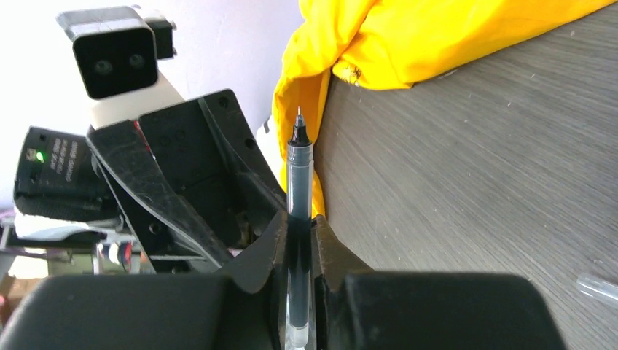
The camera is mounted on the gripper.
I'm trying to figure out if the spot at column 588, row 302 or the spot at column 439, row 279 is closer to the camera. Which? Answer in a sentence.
Of the spot at column 439, row 279 and the spot at column 588, row 302, the one nearer the lens is the spot at column 439, row 279.

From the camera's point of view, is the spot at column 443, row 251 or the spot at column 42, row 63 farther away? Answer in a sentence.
Between the spot at column 42, row 63 and the spot at column 443, row 251, the one lying at greater depth is the spot at column 42, row 63.

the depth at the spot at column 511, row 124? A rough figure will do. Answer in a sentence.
Along the camera's viewing axis, the spot at column 511, row 124 is 271 mm out.

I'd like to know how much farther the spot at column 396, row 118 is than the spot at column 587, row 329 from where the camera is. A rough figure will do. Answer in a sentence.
Seen from the camera, the spot at column 396, row 118 lies further off than the spot at column 587, row 329 by about 192 mm.

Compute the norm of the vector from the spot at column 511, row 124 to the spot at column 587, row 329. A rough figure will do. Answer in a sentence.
The distance from the spot at column 511, row 124 to the spot at column 587, row 329 is 161 mm.

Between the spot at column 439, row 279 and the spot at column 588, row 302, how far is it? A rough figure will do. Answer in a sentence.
The segment joining the spot at column 588, row 302 and the spot at column 439, row 279 has a length of 263 mm.

